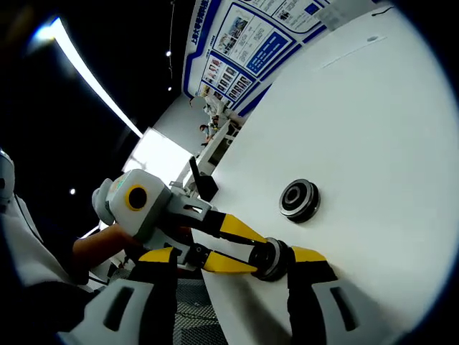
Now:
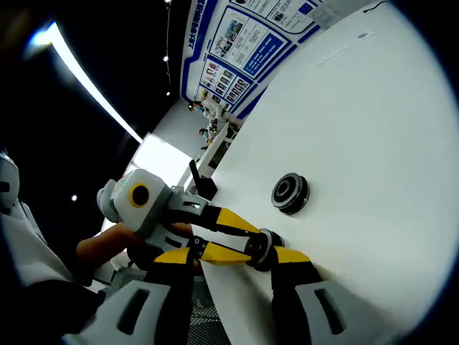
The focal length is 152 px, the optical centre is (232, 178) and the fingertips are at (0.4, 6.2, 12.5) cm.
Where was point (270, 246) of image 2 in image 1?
[279, 256]
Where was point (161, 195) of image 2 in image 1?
[159, 198]
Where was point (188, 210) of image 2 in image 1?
[190, 215]
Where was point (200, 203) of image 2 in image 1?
[202, 207]
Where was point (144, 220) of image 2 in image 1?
[142, 224]
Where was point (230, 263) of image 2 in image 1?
[234, 274]
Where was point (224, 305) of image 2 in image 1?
[224, 314]
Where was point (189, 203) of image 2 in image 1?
[190, 206]
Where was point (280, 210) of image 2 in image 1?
[289, 219]
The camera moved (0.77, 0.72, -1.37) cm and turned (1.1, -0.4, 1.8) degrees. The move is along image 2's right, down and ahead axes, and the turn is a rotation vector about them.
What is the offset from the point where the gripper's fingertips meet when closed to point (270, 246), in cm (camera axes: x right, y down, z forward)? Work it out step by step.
In image 1: (279, 256)
Lens distortion: too large to triangulate
Depth by eye ≈ 12.3 cm
Right of the camera ≈ 3.4 cm
Down from the camera ≈ 6.1 cm
From the fingertips = (right, down, depth) - fingertips = (3.4, 6.1, 12.3) - (0.4, 6.2, 12.5) = (3.0, -0.1, -0.2) cm
Between the fingers? maybe
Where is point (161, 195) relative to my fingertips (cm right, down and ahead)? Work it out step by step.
In image 1: (159, 198)
Lens distortion: small
Without the rotation = (159, 198) rotated by (-1.1, 0.4, -1.8) degrees = (161, 203)
Disparity in y = 203 - 195 = 8 px, too small to triangulate
Depth by eye ≈ 15.7 cm
Right of the camera ≈ -8.1 cm
Down from the camera ≈ 2.0 cm
From the fingertips = (right, down, depth) - fingertips = (-8.1, 2.0, 15.7) - (0.4, 6.2, 12.5) = (-8.5, -4.2, 3.2) cm
Between the fingers? no
